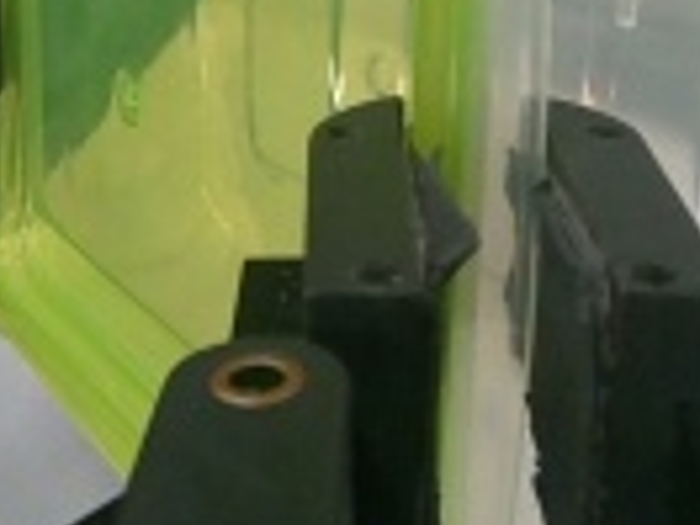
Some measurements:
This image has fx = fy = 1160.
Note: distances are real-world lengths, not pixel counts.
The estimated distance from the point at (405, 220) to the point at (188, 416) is 1.0 inches.
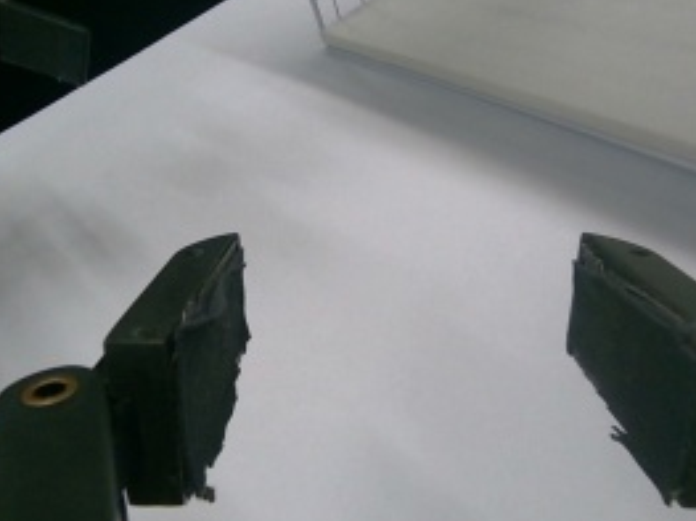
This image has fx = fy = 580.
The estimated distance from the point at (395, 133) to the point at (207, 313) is 10.1 inches.
